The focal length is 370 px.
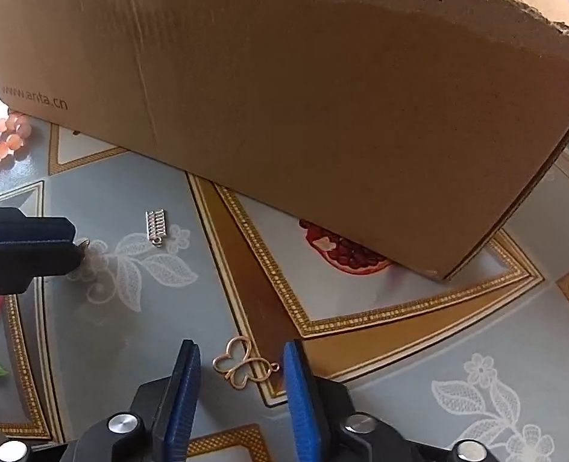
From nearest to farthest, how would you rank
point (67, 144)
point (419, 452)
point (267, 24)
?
point (419, 452), point (267, 24), point (67, 144)

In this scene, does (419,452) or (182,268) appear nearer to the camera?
(419,452)

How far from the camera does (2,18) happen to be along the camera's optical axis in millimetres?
121

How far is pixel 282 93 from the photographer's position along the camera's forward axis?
109 mm

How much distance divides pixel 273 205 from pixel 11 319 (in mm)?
122

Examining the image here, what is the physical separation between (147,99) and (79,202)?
2.37 inches

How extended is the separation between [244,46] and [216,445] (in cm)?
12.6

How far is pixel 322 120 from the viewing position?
112mm

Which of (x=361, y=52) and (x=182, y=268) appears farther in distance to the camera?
(x=182, y=268)

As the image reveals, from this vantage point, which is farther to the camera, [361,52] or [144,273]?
[144,273]

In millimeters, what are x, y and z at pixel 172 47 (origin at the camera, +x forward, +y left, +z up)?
(110, 36, 63)

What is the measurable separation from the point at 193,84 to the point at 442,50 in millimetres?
83

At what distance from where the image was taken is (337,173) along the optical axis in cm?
12.6

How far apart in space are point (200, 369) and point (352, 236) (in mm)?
78

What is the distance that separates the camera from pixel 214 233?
15.1cm

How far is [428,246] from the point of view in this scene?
13.2 centimetres

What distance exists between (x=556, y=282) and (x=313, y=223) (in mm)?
118

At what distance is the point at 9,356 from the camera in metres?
0.111

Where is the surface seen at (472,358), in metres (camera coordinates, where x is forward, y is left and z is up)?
(0.123, -0.074, -0.047)

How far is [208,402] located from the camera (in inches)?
4.44

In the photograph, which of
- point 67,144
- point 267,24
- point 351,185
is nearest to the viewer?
point 267,24

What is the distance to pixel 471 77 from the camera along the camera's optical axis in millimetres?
78

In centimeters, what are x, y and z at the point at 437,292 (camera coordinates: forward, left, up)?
(14.3, -6.4, -2.4)
